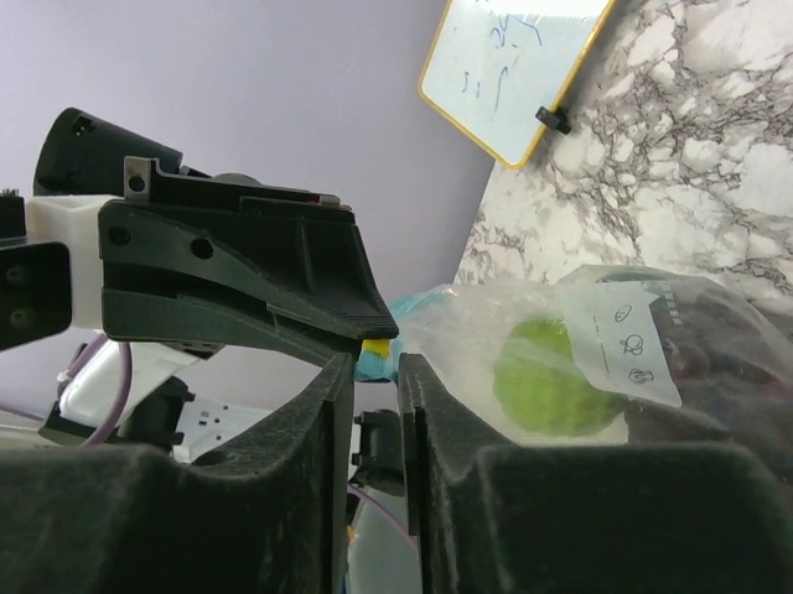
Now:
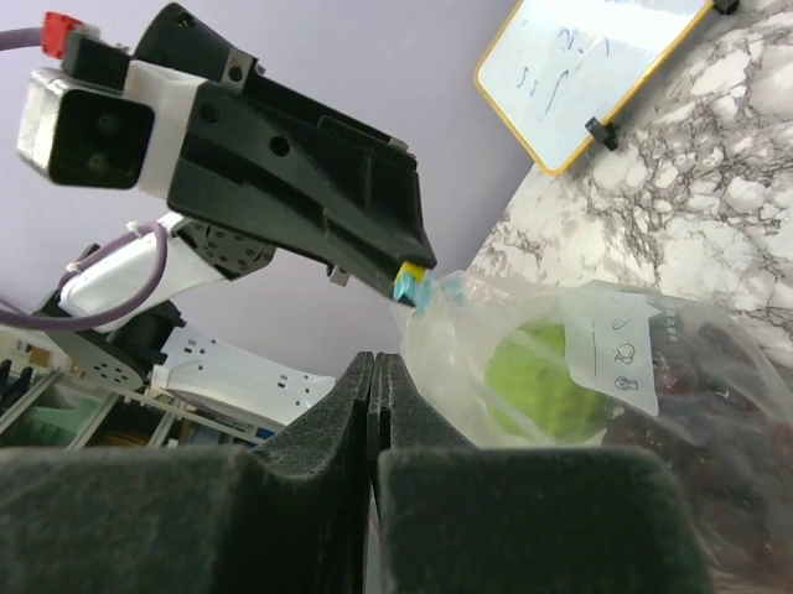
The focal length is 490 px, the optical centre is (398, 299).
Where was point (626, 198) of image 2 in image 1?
[590, 178]
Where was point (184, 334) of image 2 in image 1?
[195, 408]
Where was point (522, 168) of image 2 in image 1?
[485, 166]
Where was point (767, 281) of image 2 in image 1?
[741, 234]
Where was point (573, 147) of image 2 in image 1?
[528, 139]
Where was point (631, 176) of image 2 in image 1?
[590, 155]
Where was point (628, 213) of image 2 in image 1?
[596, 192]
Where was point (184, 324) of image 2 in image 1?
[193, 398]
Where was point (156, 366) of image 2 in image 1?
[175, 447]
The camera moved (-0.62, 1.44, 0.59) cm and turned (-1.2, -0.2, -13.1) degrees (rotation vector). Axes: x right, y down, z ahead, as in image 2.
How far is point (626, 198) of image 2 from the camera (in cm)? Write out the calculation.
Same point in image 1: (590, 178)
Lens distortion: small
With the camera's turn undone = (590, 178) rotated by (1.2, 0.2, 13.1) degrees = (617, 214)
Disparity in y = 214 − 198 = 16 px
Pixels from centre = 214 − 299 = -85 px
Depth = (focal length × move down − pixels from centre × move ahead) / disparity = (490 × 1.44 − (-85) × 0.59) / 16 = (705.6 − (-50.15)) / 16 = 755.75 / 16 = 47.2 cm
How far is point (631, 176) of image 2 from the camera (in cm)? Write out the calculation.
Same point in image 1: (590, 155)
Lens distortion: small
With the camera's turn undone = (590, 155) rotated by (1.2, 0.2, 13.1) degrees = (622, 192)
Disparity in y = 192 − 176 = 16 px
Pixels from centre = 192 − 299 = -107 px
Depth = (focal length × move down − pixels from centre × move ahead) / disparity = (490 × 1.44 − (-107) × 0.59) / 16 = (705.6 − (-63.13)) / 16 = 768.73 / 16 = 48.0 cm
